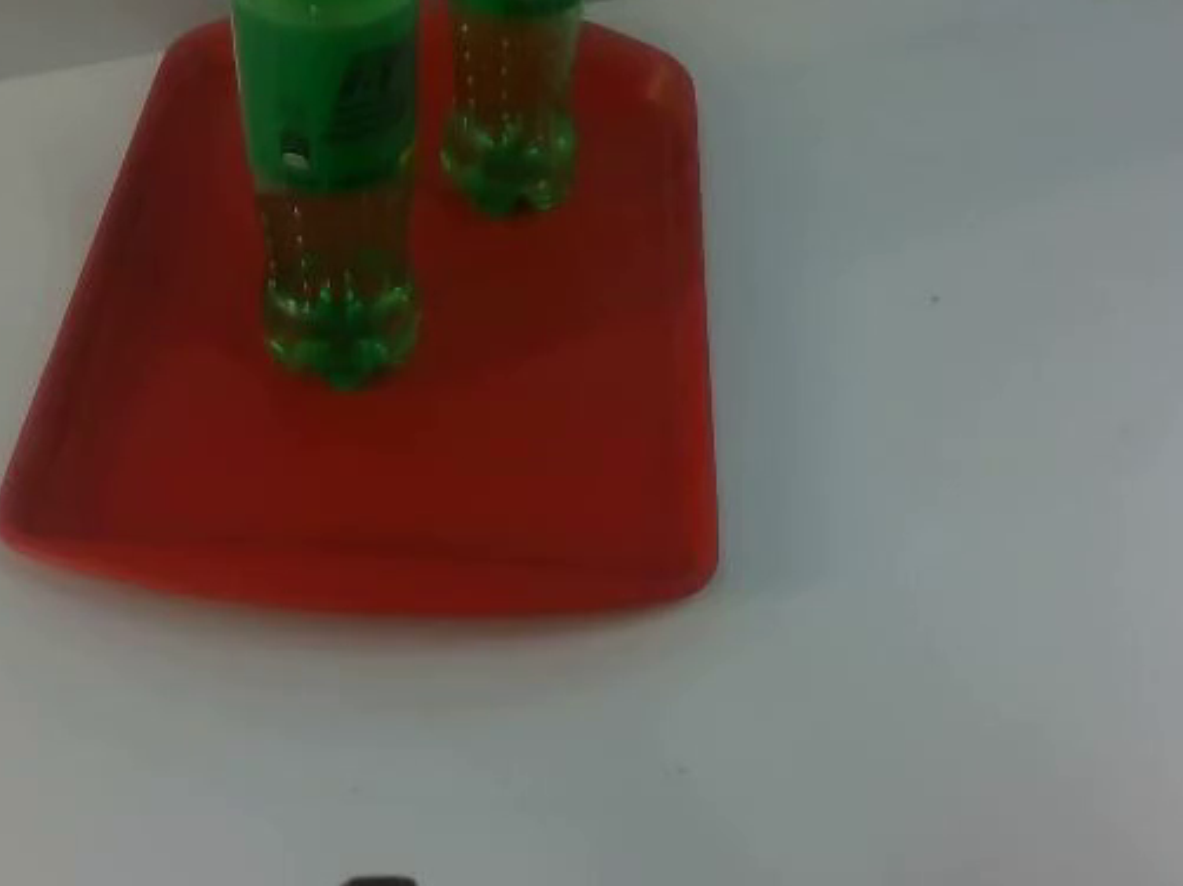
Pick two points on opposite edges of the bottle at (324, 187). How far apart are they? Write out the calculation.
Physical size ≈ 5.4 cm
Edges: (255, 187), (411, 187)
Apparent size = 411 − 255 = 156 px
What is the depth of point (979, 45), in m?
0.756
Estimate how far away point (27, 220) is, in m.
0.636
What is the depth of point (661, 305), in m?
0.605
